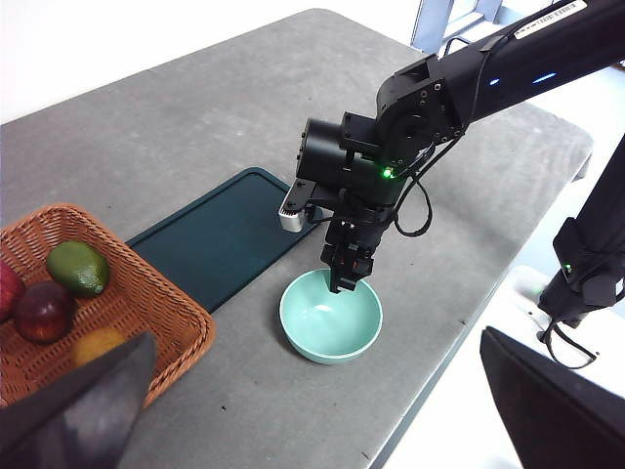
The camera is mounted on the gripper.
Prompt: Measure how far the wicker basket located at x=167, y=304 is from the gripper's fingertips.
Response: 16.5 inches

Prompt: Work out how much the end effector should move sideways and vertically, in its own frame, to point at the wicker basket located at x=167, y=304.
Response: left 6.8 inches; down 7.0 inches

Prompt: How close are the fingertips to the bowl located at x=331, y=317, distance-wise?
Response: 17.6 inches

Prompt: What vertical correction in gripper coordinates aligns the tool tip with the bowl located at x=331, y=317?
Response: down 8.8 inches

